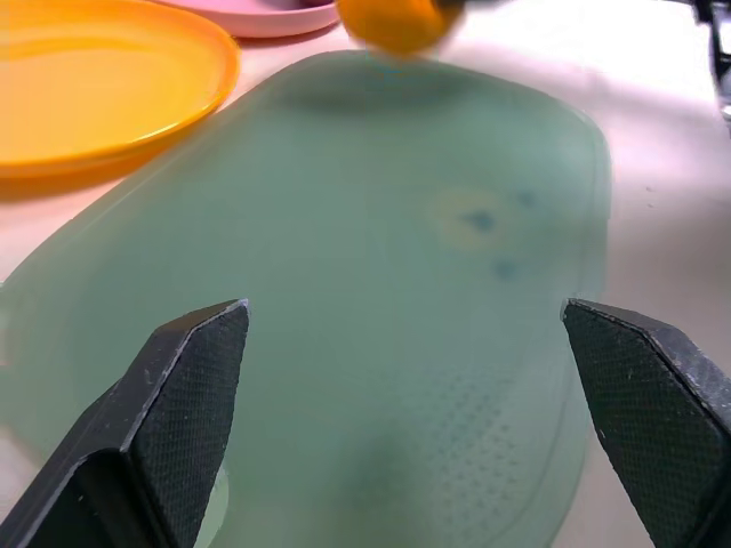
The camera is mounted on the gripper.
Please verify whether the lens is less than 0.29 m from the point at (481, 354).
yes
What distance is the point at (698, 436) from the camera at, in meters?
roughly 0.061 m
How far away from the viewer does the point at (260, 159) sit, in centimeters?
roughly 22.8 cm
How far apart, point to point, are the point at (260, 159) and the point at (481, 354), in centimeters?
roughly 14.5 cm
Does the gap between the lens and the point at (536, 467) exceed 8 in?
no
